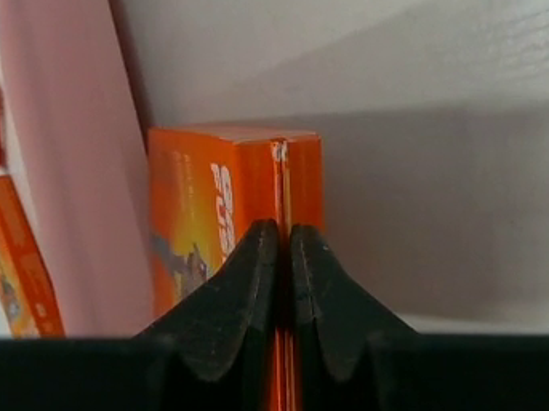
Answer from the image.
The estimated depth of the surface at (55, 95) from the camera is 15.6 inches.
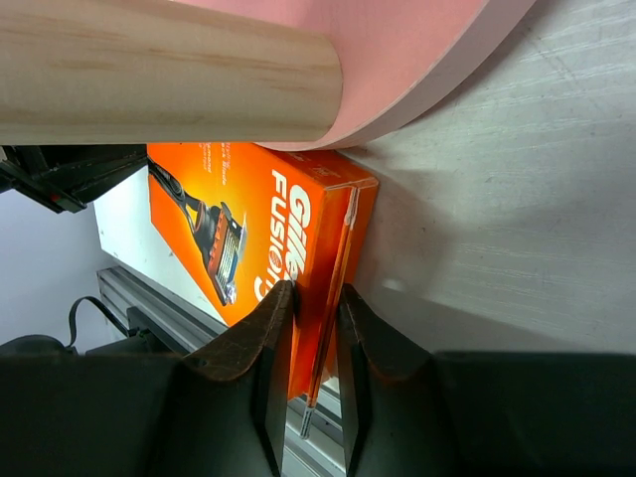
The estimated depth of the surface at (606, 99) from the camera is 3.2 inches.
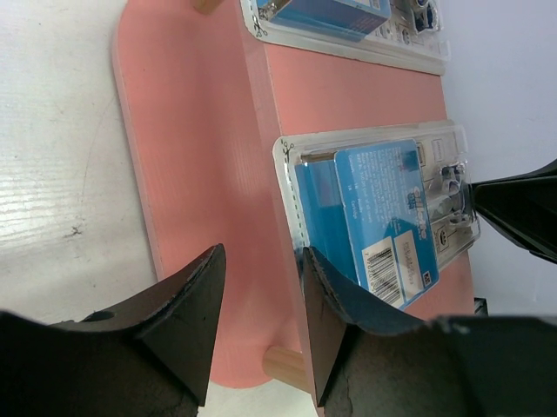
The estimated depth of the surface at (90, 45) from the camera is 11.0 inches.
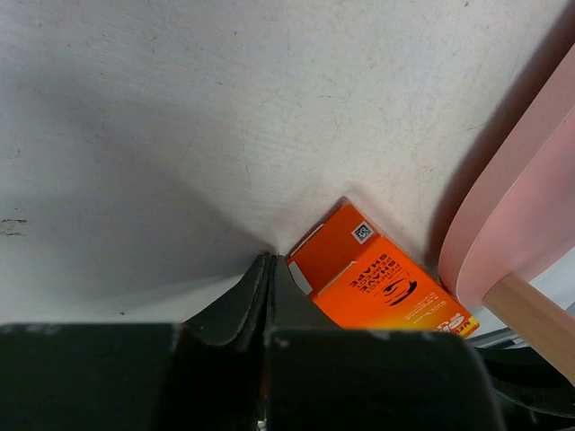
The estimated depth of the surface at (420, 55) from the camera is 4.8 inches.
